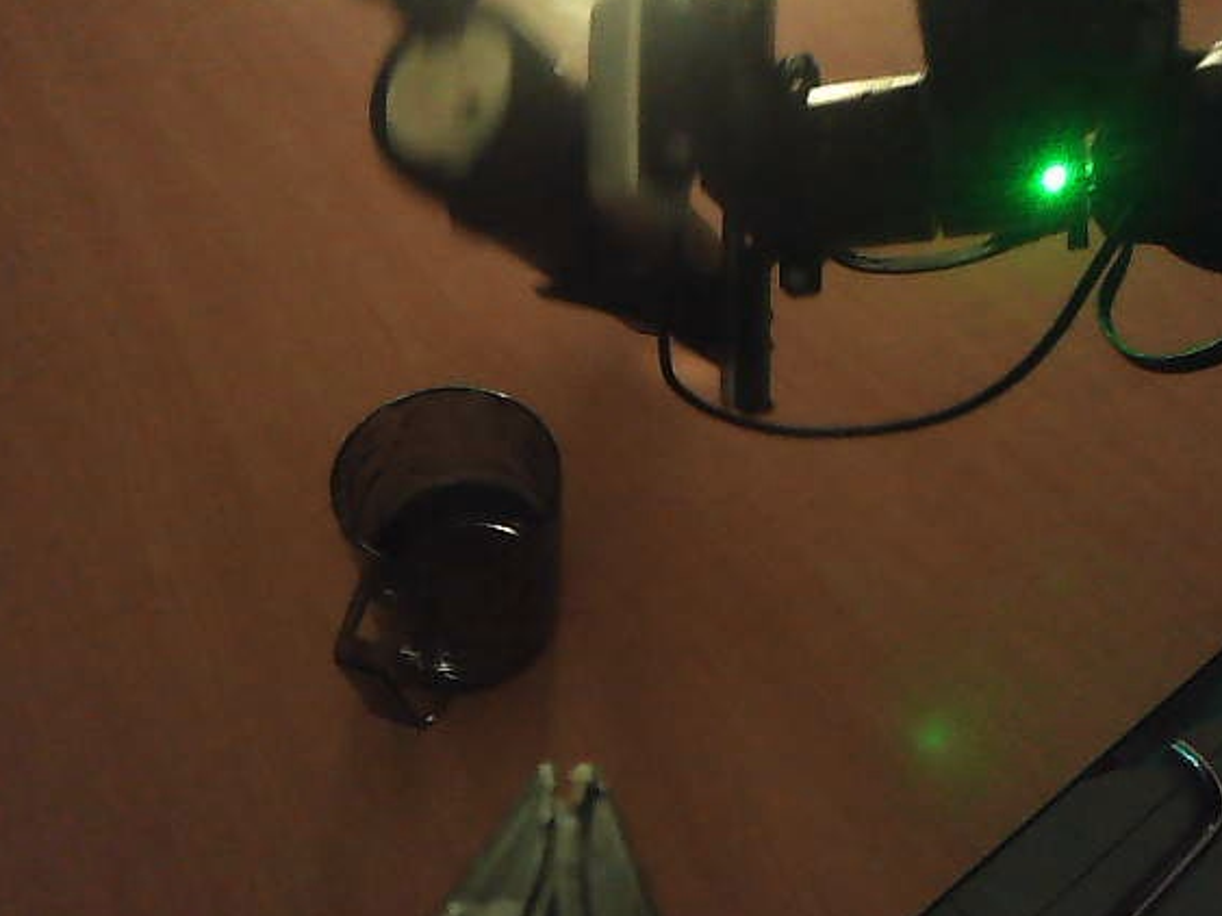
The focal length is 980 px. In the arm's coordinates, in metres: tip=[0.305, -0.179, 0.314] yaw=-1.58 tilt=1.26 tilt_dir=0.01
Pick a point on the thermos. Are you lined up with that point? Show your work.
Thermos: pixel (515, 148)
Going straight down, the gripper lands: below the image
Offset right in the image ≈ -0.041 m
Offset up in the image ≈ 0.221 m
Image right, in the arm's axes = (cos(yaw), sin(yaw)) = (cos(-1.58), sin(-1.58)) = (-0.009, -1.000)
Image up, in the arm's axes = (-sin(yaw), cos(yaw)) = (1.000, -0.009)
Move = offset right · image right + offset up · image up = -0.041 · (-0.009, -1.000) + 0.221 · (1.000, -0.009) = (0.221, 0.039) m
New position = tip + move = (0.305, -0.179) + (0.221, 0.039) = (0.526, -0.140) m
Distance to move = √(0.221² + 0.039²) = 0.224 m
Lined up (within 0.02 m)? 0.224 ≥ 0.02, so no
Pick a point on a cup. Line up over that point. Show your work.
Cup: pixel (450, 539)
Going straight down, the gripper lands: below the image
Offset right in the image ≈ -0.090 m
Offset up in the image ≈ 0.199 m
Image right, in the arm's axes = (cos(yaw), sin(yaw)) = (cos(-1.58), sin(-1.58)) = (-0.009, -1.000)
Image up, in the arm's axes = (-sin(yaw), cos(yaw)) = (1.000, -0.009)
Move = offset right · image right + offset up · image up = -0.090 · (-0.009, -1.000) + 0.199 · (1.000, -0.009) = (0.200, 0.088) m
New position = tip + move = (0.305, -0.179) + (0.200, 0.088) = (0.505, -0.091) m
Distance to move = √(0.200² + 0.088²) = 0.219 m
Lined up before the move (within 0.02 m)? 0.219 ≥ 0.02, so no
